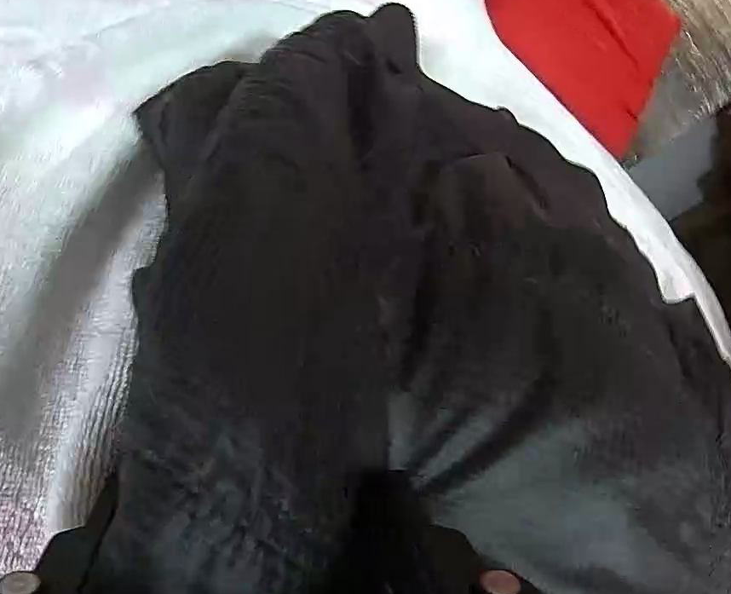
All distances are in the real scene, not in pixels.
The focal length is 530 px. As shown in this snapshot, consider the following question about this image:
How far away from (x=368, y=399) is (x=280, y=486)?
1.20 inches

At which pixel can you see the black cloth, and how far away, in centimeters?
(337,310), 11.0 centimeters

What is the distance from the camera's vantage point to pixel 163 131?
159 millimetres

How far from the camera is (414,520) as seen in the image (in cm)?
9.2

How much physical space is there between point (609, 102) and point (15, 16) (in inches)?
32.92

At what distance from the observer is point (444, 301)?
0.477ft

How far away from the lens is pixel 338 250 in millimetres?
118

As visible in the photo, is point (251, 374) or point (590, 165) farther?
point (590, 165)

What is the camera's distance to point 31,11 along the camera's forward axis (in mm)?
169

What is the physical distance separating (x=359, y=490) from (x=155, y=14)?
23.5 centimetres

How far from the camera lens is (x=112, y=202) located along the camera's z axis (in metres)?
0.143

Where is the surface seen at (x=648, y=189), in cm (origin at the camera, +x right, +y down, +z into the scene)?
(70.2, -26.9, 113.1)

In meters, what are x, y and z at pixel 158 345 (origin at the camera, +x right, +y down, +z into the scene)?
(-0.037, 0.009, 0.089)

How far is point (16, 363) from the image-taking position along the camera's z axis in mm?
106

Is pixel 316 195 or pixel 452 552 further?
pixel 316 195

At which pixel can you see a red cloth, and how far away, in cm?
(584, 13), 71.3 cm

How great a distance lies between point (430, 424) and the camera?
13.4 cm

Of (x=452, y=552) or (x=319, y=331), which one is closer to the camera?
(x=452, y=552)

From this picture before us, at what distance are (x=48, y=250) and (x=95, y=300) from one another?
20mm
